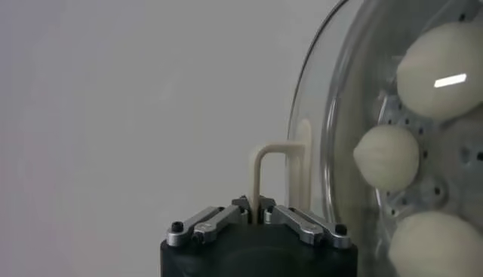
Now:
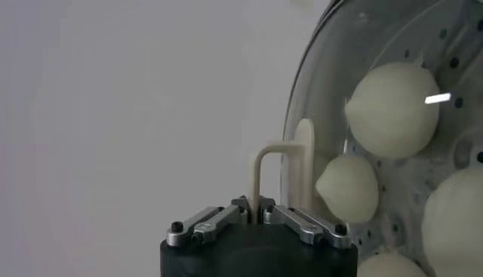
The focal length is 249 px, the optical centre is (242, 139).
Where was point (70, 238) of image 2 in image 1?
[99, 205]
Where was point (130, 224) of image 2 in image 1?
[157, 195]
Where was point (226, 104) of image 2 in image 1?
[255, 84]
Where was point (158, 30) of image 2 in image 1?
[194, 9]
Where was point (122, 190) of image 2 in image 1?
[151, 162]
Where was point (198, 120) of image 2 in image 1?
[228, 98]
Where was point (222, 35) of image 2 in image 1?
[255, 17]
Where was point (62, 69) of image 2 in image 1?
[100, 43]
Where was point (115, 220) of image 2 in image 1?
[142, 190]
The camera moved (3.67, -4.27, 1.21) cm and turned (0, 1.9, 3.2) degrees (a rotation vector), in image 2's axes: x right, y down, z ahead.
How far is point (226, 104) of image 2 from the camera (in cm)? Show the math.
Match in image 1: (255, 84)
Lens distortion: small
Without the rotation = (255, 84) rotated by (0, -1.9, -3.2) degrees = (244, 84)
Shift in y = 84 - 104 = -20 px
Pixels from centre = 84 - 139 = -55 px
Depth = (focal length * move down - pixels from centre * move ahead) / shift = (249 * (-4.27) - (-55) * 1.21) / (-20) = (-1063.23 - (-66.55)) / (-20) = -996.68 / (-20) = 49.8 cm
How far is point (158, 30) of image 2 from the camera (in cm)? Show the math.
Match in image 1: (194, 9)
Lens distortion: small
Without the rotation = (194, 9) rotated by (0, -1.9, -3.2) degrees = (178, 11)
Shift in x = 178 - 158 = 20 px
Pixels from centre = 178 - 242 = -64 px
Depth = (focal length * move right - pixels from centre * move ahead) / shift = (249 * 3.67 - (-64) * 1.21) / 20 = (913.83 - (-77.44)) / 20 = 991.27 / 20 = 49.6 cm
